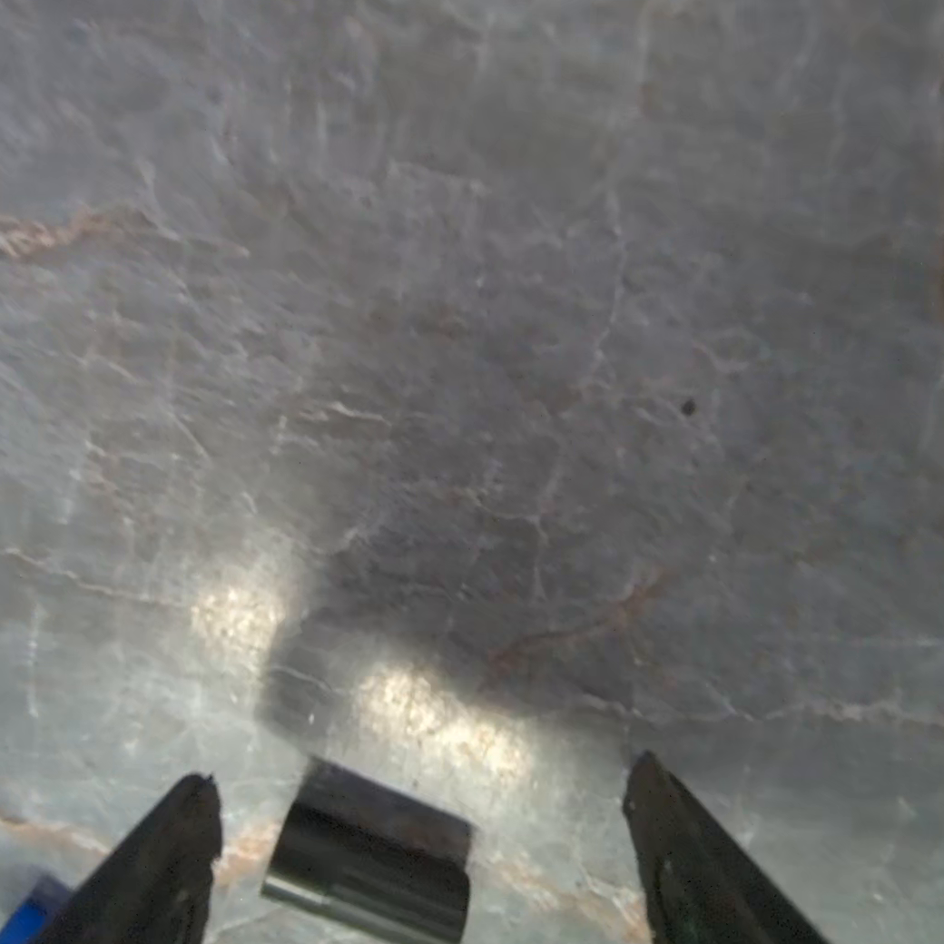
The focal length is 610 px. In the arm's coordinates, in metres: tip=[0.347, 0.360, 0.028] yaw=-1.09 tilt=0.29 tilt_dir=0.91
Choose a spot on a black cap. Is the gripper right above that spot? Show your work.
Black cap: at (368, 869)
Spot straight below the gripper: (428, 752)
Error right in the image ~ -0.011 m
Error up in the image ~ -0.020 m
Image right, in the arm's axes = (cos(yaw), sin(yaw)) = (cos(-1.09), sin(-1.09)) = (0.462, -0.887)
Image up, in the arm's axes = (-sin(yaw), cos(yaw)) = (0.887, 0.462)
Move = error right * image right + error up * image up = -0.011 * (0.462, -0.887) + (-0.020) * (0.887, 0.462) = (-0.023, 0.001) m
New position = tip + move = (0.347, 0.360) + (-0.023, 0.001) = (0.324, 0.361) m
Distance to move = sqrt((-0.023)**2 + 0.001**2) = 0.023 m
Lined up (within 0.02 m)? 0.023 >= 0.02, so no
